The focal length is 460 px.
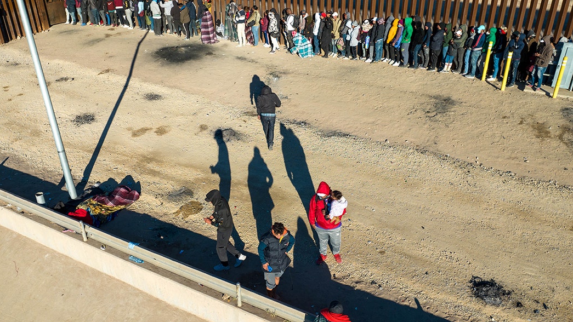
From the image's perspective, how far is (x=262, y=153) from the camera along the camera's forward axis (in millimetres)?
10585

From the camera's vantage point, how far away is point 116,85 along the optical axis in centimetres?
1411

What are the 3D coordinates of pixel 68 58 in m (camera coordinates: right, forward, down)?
(-7.72, 16.22, -3.63)

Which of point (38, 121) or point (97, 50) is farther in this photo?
point (97, 50)

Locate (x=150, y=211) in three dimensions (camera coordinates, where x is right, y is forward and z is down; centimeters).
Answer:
(-260, 882, 97)

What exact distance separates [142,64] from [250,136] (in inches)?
255

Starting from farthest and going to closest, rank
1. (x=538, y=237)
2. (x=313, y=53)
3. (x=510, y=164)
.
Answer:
1. (x=313, y=53)
2. (x=510, y=164)
3. (x=538, y=237)

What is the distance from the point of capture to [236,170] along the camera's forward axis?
10.0 metres

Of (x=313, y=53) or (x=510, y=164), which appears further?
(x=313, y=53)

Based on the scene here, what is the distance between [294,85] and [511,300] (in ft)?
28.3

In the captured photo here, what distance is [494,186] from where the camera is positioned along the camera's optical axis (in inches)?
363

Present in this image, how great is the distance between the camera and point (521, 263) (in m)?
7.49

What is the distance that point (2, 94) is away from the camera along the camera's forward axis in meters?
13.6

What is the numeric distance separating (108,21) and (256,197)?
47.6 ft

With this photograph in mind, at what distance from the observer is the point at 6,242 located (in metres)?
8.56

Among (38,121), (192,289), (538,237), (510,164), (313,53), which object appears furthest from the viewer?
(313,53)

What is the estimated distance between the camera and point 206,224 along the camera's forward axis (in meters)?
8.44

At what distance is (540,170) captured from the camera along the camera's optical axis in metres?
9.60

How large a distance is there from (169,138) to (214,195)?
16.1ft

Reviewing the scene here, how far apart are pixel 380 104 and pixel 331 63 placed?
3331 mm

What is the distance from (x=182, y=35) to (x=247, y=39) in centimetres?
302

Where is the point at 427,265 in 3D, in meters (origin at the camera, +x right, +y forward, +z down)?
(2.27, 7.49, 1.69)
